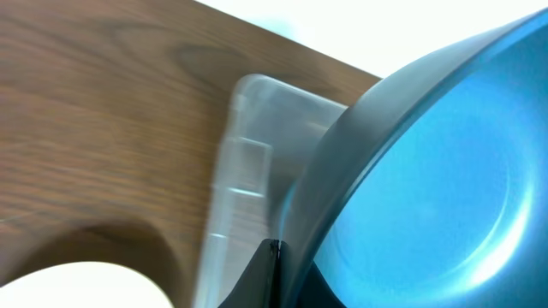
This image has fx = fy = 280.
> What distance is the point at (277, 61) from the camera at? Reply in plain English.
I'd say 0.46 meters.
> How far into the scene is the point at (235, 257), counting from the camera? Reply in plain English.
It's about 0.34 meters away.
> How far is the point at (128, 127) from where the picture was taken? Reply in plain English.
Approximately 0.33 meters.
